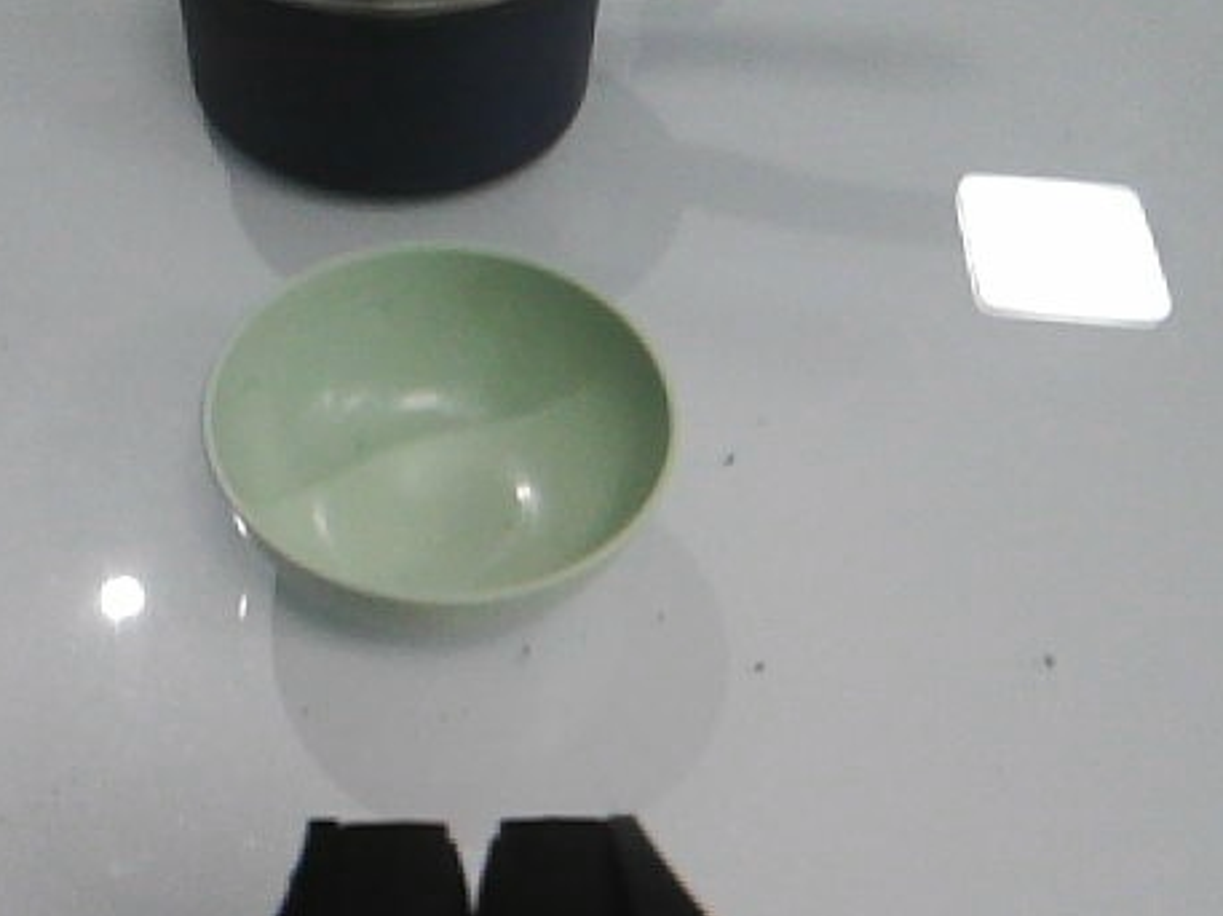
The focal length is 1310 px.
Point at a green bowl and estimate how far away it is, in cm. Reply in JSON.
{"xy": [437, 427], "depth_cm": 43.3}
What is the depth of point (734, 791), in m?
0.359
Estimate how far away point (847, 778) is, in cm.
36.2
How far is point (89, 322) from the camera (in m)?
0.458
